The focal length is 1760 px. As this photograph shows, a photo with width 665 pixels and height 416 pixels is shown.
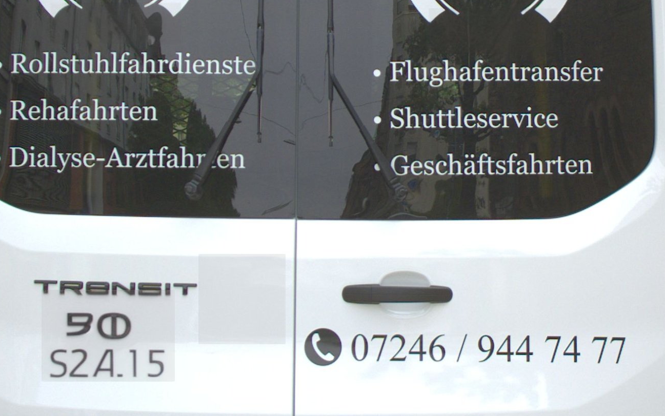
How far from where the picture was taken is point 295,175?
373 centimetres

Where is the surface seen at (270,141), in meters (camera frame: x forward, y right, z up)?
(3.79, -0.13, 0.14)

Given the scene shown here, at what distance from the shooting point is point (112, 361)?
3777 millimetres

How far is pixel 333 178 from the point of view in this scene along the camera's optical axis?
3774 mm

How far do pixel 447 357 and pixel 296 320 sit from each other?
331 millimetres

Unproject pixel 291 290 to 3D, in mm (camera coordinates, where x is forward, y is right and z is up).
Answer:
(3774, -87, -175)

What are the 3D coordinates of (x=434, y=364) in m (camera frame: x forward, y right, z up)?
(3.75, 0.22, -0.33)

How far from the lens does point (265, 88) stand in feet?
12.3

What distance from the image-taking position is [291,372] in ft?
12.4

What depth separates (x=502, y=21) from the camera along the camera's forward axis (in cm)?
389

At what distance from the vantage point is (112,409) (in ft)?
12.4

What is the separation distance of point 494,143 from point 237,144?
0.56 meters

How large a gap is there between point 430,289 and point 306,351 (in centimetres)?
30

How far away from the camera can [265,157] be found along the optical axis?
3741 mm

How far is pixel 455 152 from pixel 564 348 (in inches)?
19.0

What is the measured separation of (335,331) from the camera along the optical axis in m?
3.79

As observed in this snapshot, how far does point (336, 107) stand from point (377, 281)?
0.39 metres

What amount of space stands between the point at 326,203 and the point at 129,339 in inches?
20.1
